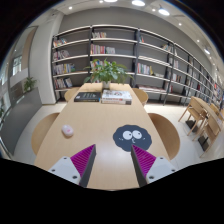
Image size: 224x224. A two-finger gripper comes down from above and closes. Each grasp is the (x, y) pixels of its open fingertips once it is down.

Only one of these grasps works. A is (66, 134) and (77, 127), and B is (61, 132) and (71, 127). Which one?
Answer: B

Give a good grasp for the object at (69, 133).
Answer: [[62, 134], [74, 128]]

